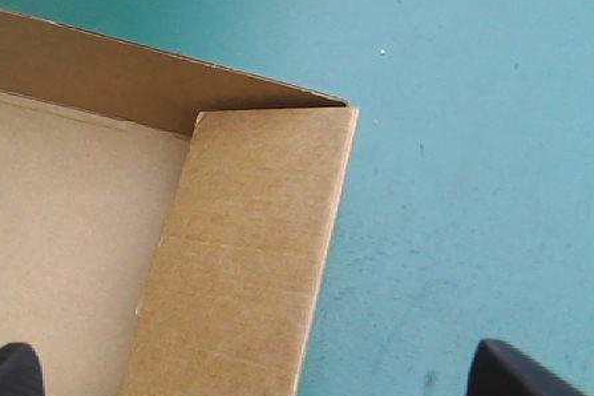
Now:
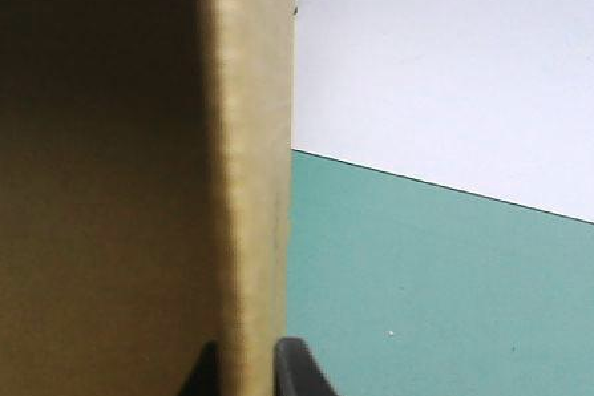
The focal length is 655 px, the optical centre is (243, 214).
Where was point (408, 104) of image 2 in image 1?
out of view
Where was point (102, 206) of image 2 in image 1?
out of view
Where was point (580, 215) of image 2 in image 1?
out of view
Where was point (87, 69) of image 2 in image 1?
out of view
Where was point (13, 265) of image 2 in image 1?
out of view
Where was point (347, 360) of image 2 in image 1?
[327, 77]
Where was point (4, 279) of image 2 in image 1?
out of view
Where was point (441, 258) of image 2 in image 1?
out of view
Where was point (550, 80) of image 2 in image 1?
out of view
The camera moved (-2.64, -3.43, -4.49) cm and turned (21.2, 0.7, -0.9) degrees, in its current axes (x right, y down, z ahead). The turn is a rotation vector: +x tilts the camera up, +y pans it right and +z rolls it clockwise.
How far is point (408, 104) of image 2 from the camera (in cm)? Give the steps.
In image 1: out of view, so can't triangulate
Depth ≈ 64.6 cm
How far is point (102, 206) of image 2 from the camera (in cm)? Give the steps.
In image 1: out of view, so can't triangulate
Depth ≈ 18.4 cm
